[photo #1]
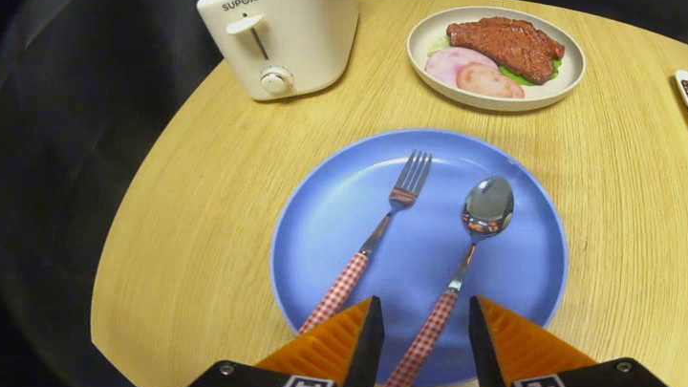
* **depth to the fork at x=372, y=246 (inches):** 9
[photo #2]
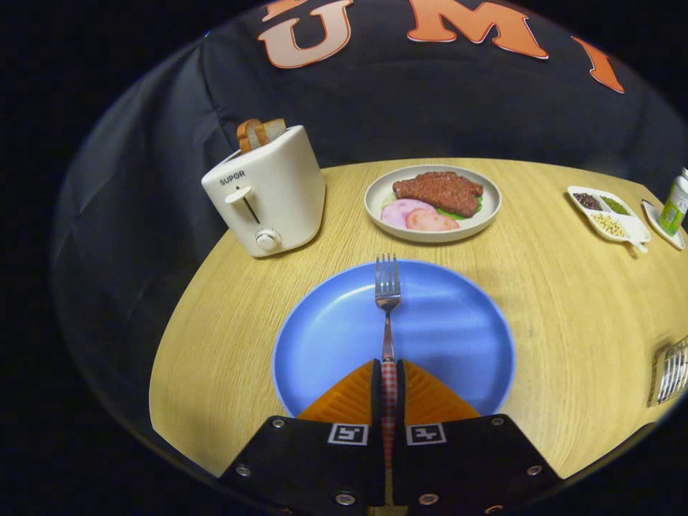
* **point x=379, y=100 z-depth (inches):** 18
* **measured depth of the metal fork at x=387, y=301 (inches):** 8
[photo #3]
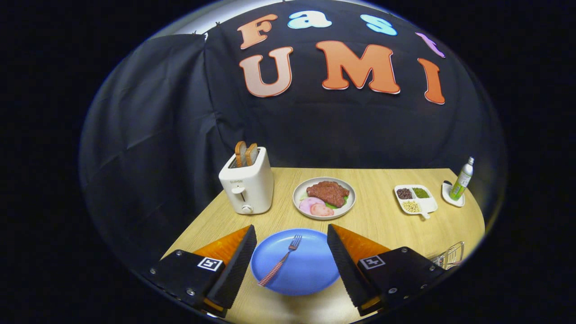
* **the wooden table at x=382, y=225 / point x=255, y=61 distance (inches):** 36
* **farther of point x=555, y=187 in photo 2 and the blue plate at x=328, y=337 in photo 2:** point x=555, y=187 in photo 2
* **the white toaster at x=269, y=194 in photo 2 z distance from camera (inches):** 11
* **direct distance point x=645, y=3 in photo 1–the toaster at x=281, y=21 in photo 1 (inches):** 25
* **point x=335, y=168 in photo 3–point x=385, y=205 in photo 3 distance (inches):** 15
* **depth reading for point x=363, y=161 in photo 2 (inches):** 25
